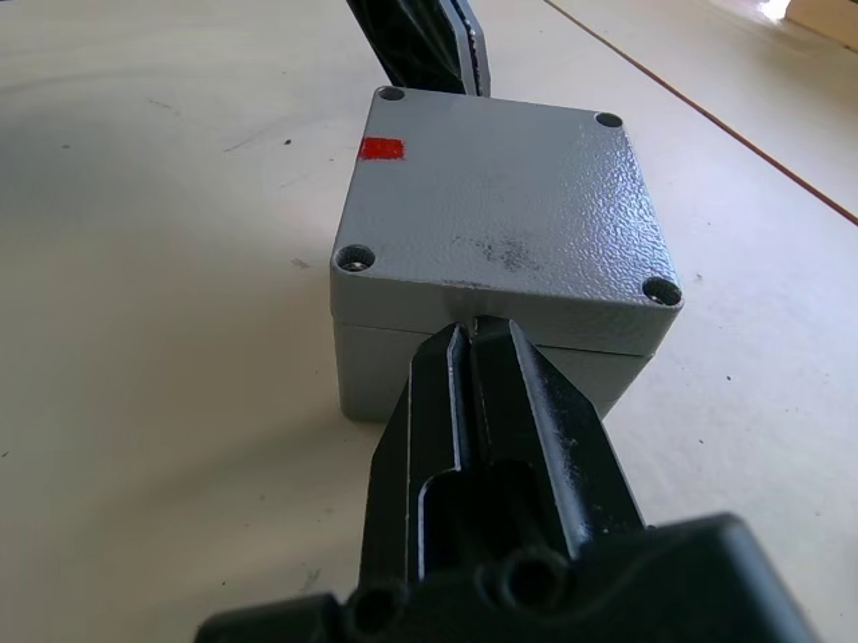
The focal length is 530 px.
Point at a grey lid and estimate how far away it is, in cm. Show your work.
Location: (514, 210)
Edges: (346, 203), (662, 237)
Span in the image = √((662 - 346)² + (237 - 203)²) = 318 px
Real span ≈ 6.7 cm
Distance = focal length · real span / span in the image = 530 · 6.7 / 318 = 11.2 cm
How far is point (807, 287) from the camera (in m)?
0.194
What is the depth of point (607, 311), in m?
0.099
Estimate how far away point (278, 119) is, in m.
0.238
